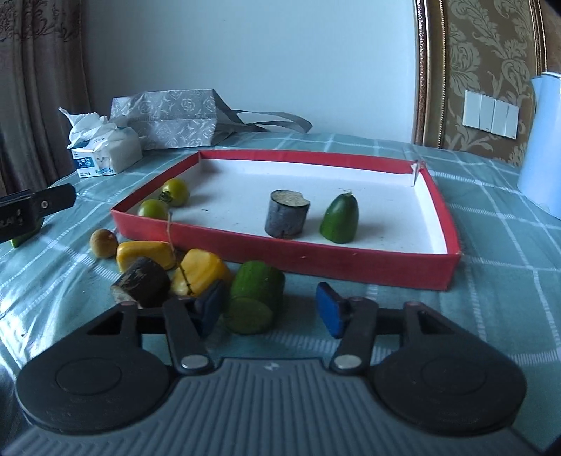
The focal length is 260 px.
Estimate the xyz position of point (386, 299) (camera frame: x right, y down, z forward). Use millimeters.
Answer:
(81, 54, 165)

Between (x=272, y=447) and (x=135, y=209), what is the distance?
28.4cm

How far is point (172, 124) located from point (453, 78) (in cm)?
65.0

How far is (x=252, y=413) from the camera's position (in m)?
0.04

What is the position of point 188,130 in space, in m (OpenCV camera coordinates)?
(-0.166, -0.187, 0.485)

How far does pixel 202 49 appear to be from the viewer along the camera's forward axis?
2.192ft

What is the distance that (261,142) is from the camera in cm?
50.2

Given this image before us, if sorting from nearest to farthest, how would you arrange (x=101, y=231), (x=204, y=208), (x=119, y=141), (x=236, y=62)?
(x=101, y=231) → (x=204, y=208) → (x=119, y=141) → (x=236, y=62)

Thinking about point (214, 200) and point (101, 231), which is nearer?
point (101, 231)

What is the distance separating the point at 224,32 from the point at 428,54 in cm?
56.9

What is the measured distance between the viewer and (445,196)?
0.28 meters

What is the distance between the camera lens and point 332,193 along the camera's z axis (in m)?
0.29

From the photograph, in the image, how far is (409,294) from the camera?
16.6cm

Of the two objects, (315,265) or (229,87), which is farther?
(229,87)

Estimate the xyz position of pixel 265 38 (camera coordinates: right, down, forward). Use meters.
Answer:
(-0.013, -0.519, 0.602)

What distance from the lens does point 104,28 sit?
68.5 cm

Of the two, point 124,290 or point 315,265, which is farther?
point 315,265

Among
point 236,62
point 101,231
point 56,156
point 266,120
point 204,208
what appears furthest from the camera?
point 56,156

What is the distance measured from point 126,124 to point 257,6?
0.49 metres

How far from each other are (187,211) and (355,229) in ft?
0.59

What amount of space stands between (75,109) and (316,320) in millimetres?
1232

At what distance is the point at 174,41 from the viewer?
673 mm

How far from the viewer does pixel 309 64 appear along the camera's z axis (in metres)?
0.61
